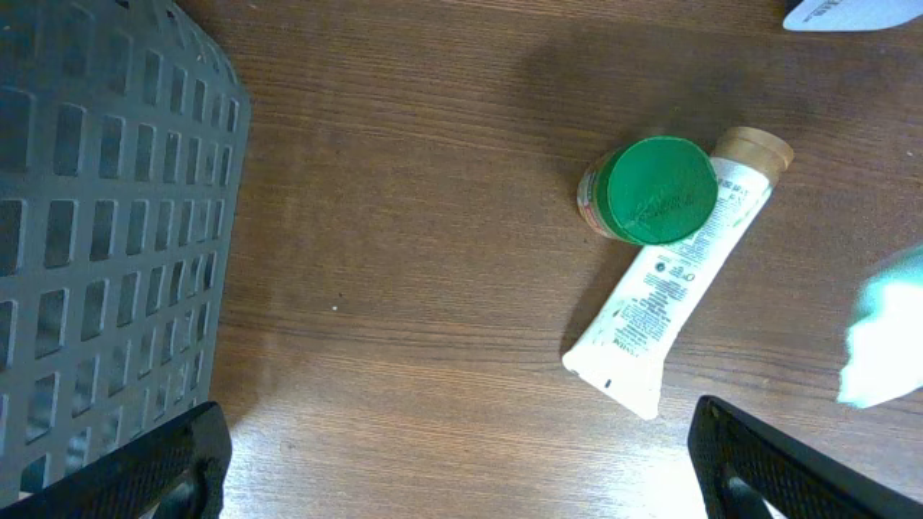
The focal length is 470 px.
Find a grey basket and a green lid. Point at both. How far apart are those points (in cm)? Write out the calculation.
Grey basket: pixel (126, 103), depth ≈ 20.3 cm
Green lid: pixel (658, 185), depth ≈ 27.6 cm
Offset across the image ≈ 26.4 cm
Depth offset = 27.6 - 20.3 = 7.3 cm
Distance = √(offset across the image² + depth offset²) = √(26.4² + 7.3²) = 27.4 cm
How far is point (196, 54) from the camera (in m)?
0.260
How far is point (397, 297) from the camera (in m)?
0.371
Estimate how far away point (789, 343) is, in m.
0.369
